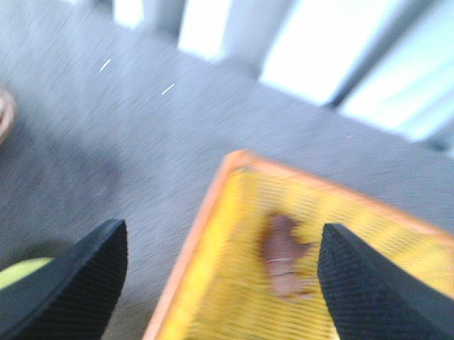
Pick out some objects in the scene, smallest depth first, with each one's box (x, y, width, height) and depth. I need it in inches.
- yellow tray: [143, 151, 311, 189]; 14.2 in
- dark brown toy: [262, 215, 54, 83]; 14.5 in

